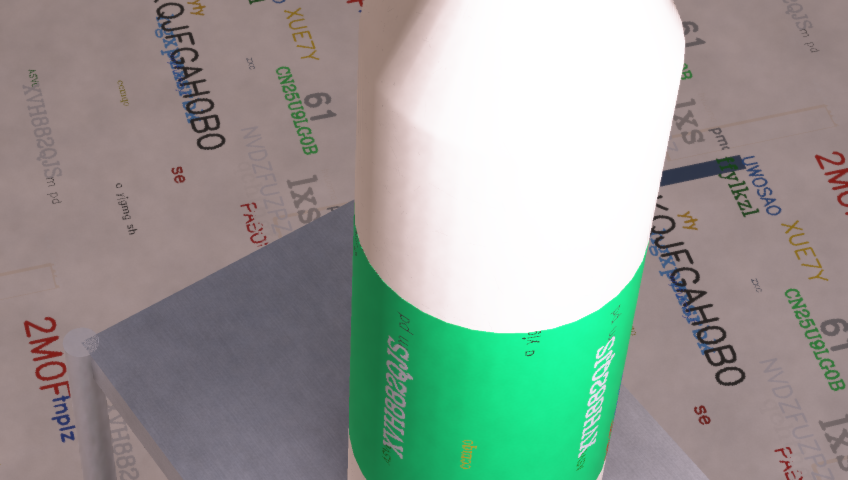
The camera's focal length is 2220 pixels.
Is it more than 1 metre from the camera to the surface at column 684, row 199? yes
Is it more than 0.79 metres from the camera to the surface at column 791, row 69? yes
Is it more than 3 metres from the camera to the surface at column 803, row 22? no
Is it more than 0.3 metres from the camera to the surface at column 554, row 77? yes
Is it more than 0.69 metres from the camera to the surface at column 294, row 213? yes
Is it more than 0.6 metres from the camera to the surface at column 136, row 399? yes
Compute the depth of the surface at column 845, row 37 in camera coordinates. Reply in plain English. Measured from the camera, the surface at column 845, row 37 is 1.68 metres away.
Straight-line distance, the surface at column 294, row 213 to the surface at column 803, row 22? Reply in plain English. The Euclidean distance from the surface at column 294, row 213 to the surface at column 803, row 22 measures 0.43 metres.
